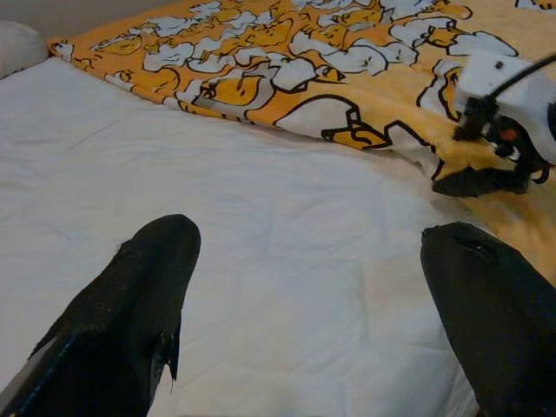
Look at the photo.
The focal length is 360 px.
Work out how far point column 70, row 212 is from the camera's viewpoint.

~430mm

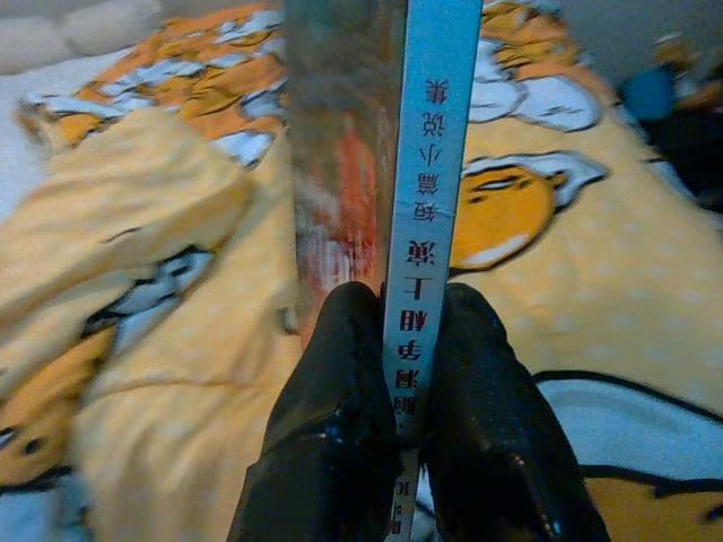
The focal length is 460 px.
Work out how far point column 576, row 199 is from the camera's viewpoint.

~328mm

